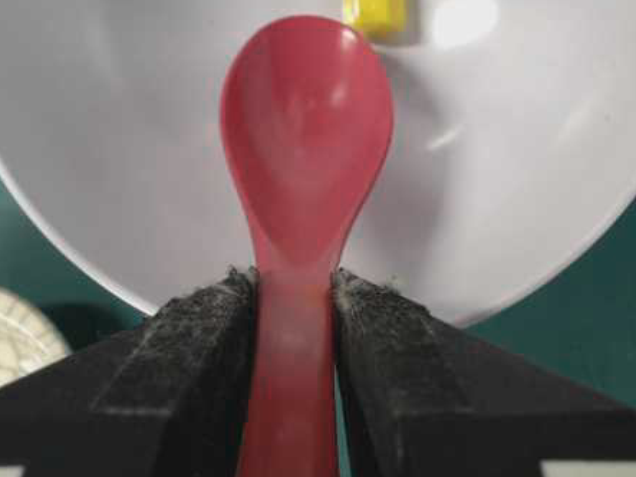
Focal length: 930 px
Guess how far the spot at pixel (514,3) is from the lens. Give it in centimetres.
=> ~22.0 cm
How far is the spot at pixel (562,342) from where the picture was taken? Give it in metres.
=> ~0.251 m
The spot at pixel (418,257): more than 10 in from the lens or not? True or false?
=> false
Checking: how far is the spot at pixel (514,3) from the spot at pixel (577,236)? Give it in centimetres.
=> ~7.1 cm
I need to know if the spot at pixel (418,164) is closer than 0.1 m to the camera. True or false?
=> false
